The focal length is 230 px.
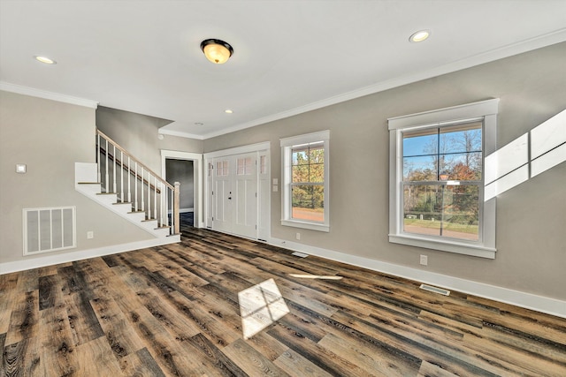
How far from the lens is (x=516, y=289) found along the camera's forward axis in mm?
2369

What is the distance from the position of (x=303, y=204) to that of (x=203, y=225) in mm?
3567

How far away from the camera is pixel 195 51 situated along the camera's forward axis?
2453 millimetres

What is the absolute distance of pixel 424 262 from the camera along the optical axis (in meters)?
2.91

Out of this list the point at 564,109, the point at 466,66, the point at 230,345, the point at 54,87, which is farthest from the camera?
the point at 54,87

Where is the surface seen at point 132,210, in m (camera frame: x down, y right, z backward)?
(0.43, -2.95, -4.48)

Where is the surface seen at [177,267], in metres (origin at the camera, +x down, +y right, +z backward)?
(1.19, -1.60, -3.48)

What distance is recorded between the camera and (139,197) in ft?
16.6

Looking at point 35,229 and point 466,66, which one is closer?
point 466,66

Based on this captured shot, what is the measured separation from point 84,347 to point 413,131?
404cm

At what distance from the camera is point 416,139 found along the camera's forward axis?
10.0ft

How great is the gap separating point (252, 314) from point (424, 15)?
307cm

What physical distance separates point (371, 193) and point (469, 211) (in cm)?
112

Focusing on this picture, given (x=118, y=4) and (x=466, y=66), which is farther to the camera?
(x=466, y=66)

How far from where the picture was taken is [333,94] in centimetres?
356

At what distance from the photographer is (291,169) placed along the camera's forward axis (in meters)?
4.53

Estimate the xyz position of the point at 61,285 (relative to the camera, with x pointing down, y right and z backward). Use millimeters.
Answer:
(1200, -2732, -2824)

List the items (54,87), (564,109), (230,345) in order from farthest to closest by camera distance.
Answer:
1. (54,87)
2. (564,109)
3. (230,345)

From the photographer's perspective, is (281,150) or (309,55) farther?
(281,150)

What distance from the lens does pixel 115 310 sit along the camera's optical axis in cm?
227

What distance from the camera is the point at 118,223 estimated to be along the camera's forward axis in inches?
166

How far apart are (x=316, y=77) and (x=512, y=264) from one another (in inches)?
120

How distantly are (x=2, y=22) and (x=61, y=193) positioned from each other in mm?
2501
